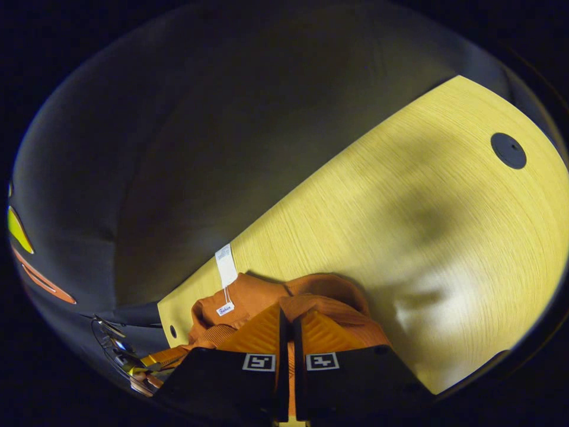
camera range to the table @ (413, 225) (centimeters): 16.5
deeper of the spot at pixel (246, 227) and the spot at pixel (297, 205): spot at pixel (246, 227)
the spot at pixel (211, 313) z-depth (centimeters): 29.6
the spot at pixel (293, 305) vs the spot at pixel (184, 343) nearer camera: spot at pixel (293, 305)
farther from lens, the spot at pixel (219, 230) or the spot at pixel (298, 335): spot at pixel (219, 230)
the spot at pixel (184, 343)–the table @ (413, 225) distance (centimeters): 60.7
